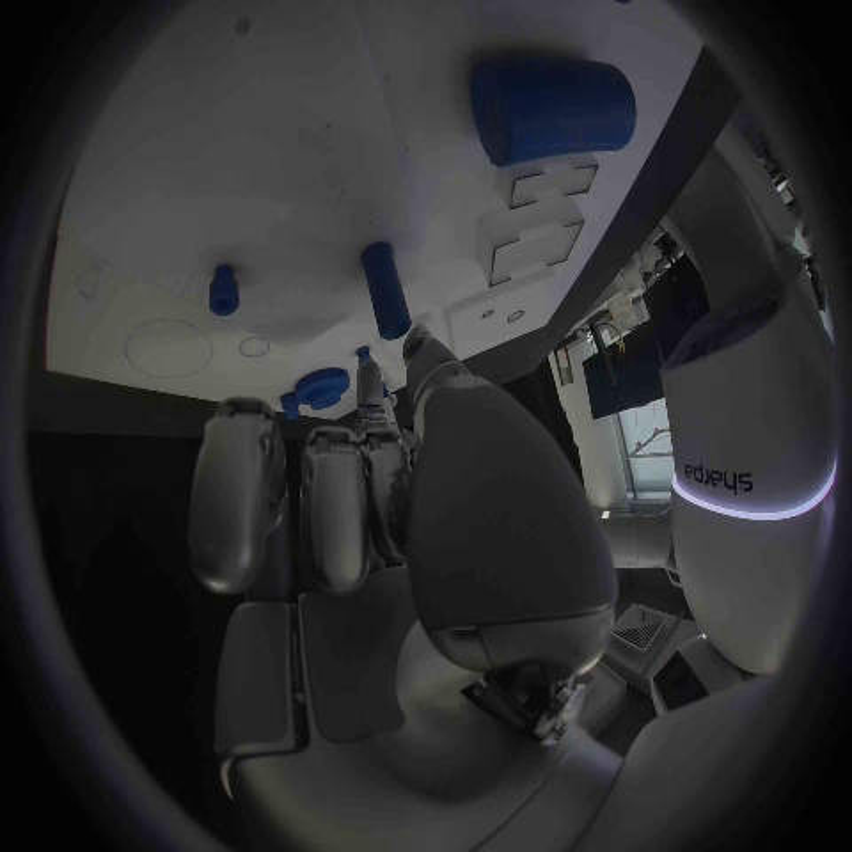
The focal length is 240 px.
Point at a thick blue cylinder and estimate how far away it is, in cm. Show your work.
Location: (386, 291)
Edge pixels: (373, 243), (397, 338)
Size in pixels = sqrt((397 - 373)^2 + (338 - 243)^2) = 98 px
Physical size ≈ 4.4 cm
Depth = focal length * physical size / size in pixels = 240 * 4.4 / 98 = 10.8 cm
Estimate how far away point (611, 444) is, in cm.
369.2
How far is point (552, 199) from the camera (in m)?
0.107
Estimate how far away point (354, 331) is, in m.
0.198
